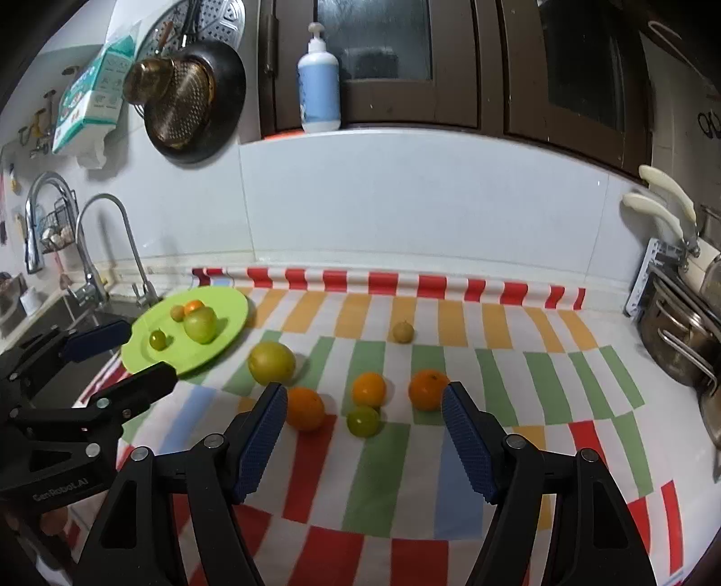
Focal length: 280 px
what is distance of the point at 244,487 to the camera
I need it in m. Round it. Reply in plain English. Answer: The distance from the camera to the point at 244,487 is 0.06 metres.
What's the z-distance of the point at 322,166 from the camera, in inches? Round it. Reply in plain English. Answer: The camera is separated from the point at 322,166 by 14 inches.
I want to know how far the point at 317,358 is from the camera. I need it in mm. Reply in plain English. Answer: The camera sees the point at 317,358 at a depth of 324 millimetres.
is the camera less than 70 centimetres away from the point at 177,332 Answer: Yes.
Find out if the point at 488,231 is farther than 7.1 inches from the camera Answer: Yes.
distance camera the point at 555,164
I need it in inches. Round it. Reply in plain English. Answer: Along the camera's viewing axis, the point at 555,164 is 12 inches out.
